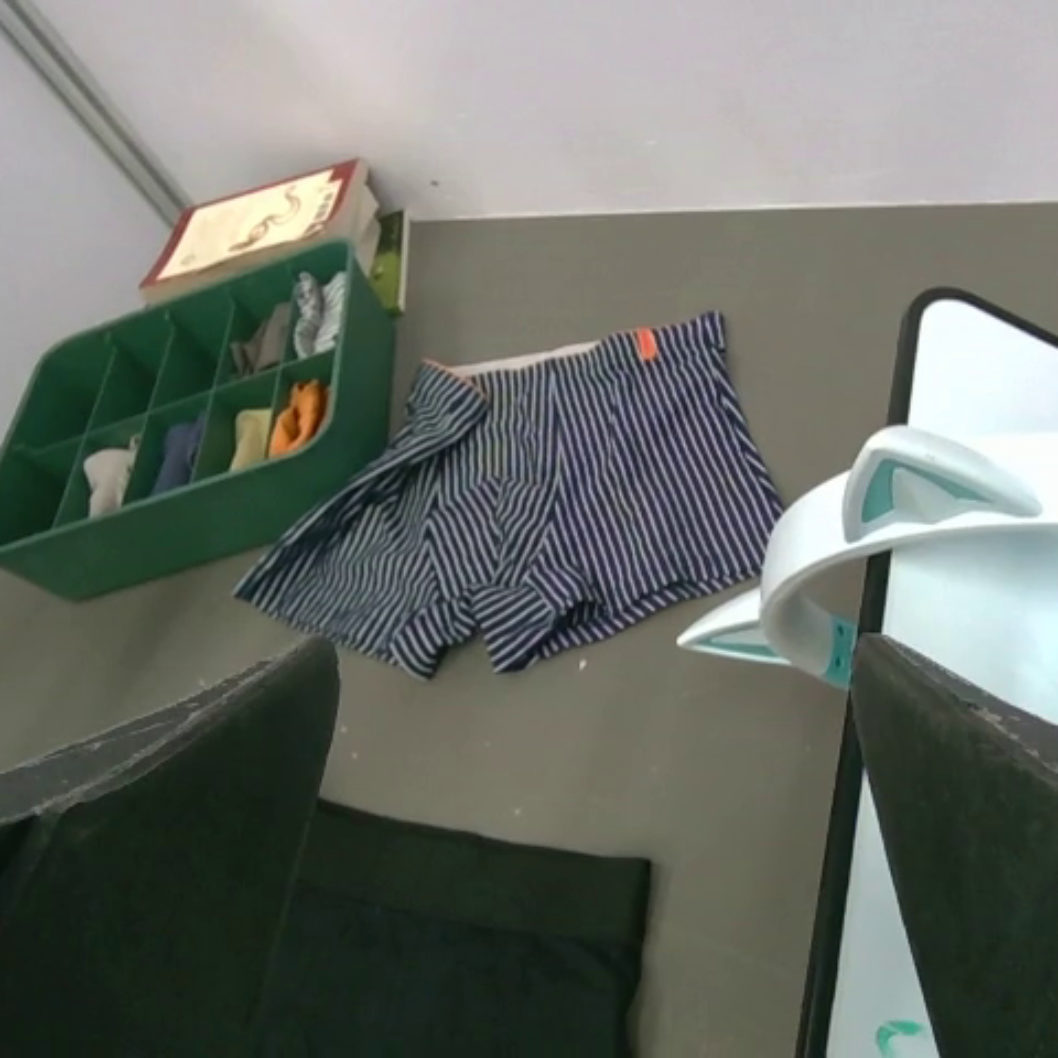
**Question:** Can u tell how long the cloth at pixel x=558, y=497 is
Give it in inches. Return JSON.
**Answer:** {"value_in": 14.3}

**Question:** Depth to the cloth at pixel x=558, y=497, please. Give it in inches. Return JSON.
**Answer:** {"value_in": 22.5}

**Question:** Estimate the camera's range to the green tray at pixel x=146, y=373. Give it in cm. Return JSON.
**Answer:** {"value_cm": 77.5}

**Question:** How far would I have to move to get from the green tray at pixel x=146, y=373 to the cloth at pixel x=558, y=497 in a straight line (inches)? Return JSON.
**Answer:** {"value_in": 17.9}

